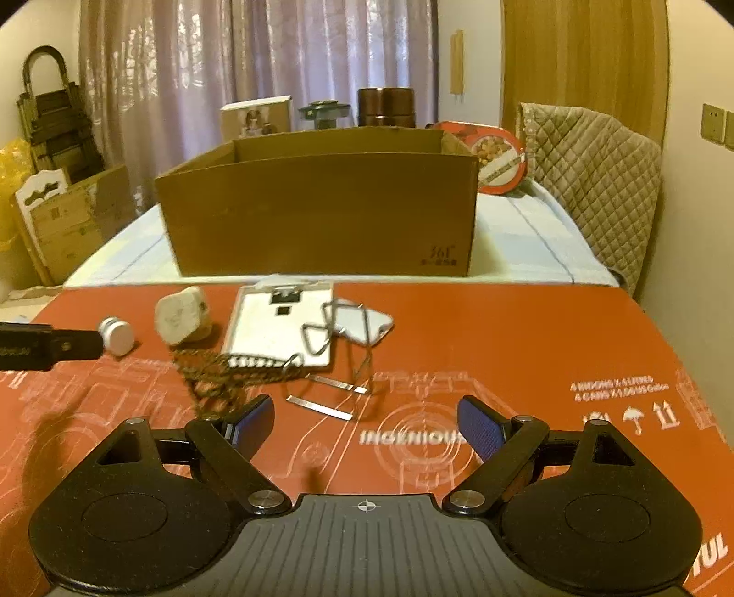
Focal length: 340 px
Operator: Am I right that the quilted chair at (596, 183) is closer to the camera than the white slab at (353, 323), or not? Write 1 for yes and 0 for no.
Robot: 0
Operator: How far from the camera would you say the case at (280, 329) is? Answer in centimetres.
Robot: 28 centimetres
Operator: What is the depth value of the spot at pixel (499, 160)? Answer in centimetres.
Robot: 54 centimetres
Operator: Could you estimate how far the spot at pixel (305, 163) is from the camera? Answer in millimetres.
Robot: 283 millimetres
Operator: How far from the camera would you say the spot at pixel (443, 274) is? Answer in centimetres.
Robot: 35 centimetres
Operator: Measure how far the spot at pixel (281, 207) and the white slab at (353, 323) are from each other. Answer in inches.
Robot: 5 inches
